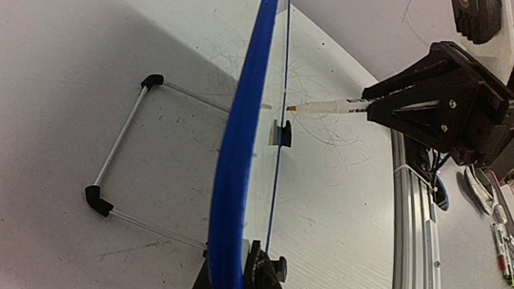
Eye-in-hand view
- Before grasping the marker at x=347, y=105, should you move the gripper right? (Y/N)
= Y
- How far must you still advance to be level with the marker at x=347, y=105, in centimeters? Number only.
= 13.5
